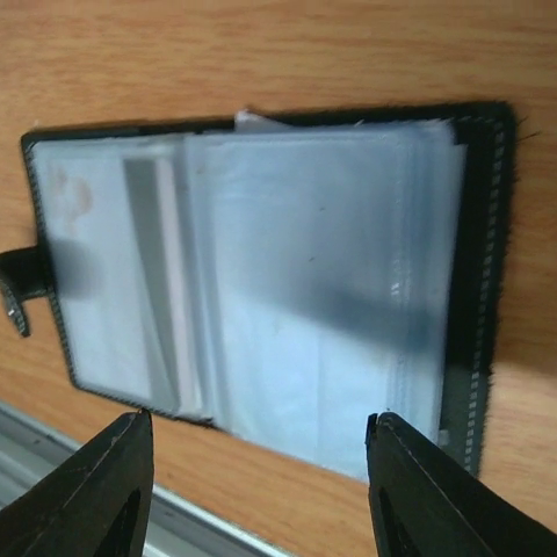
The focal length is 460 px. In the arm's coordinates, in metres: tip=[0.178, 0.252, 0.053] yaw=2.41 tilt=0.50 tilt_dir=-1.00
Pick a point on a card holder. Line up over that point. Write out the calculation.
Card holder: pixel (480, 232)
Spot straight below the gripper: (319, 365)
Error right in the image ≈ 0.034 m
Error up in the image ≈ 0.039 m
Image right, in the arm's axes = (cos(yaw), sin(yaw)) = (cos(2.41), sin(2.41)) = (-0.744, 0.668)
Image up, in the arm's axes = (-sin(yaw), cos(yaw)) = (-0.668, -0.744)
Move = error right × image right + error up × image up = 0.034 × (-0.744, 0.668) + 0.039 × (-0.668, -0.744) = (-0.051, -0.006) m
Goal = tip + move = (0.178, 0.252) + (-0.051, -0.006) = (0.127, 0.246) m
Distance to move = √((-0.051)² + (-0.006)²) = 0.051 m
Lined up already (within 0.02 m)? 0.051 ≥ 0.02, so no
